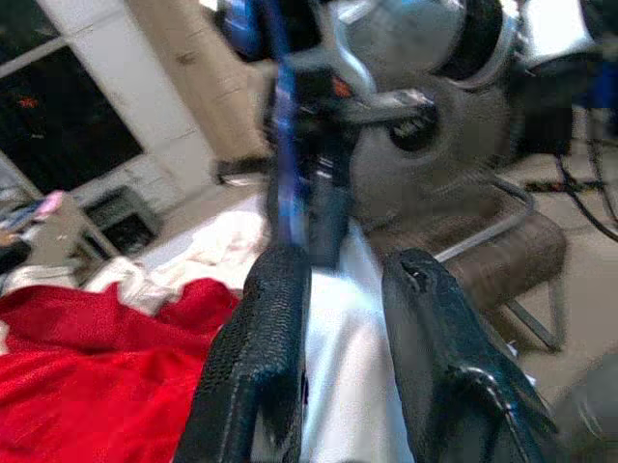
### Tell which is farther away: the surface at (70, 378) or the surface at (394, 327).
surface at (70, 378)

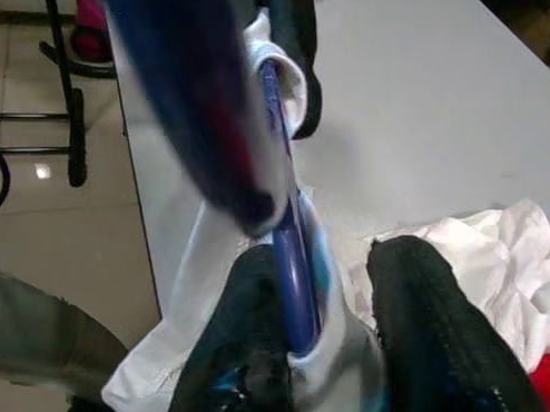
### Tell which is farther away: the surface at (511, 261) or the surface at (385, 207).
surface at (385, 207)

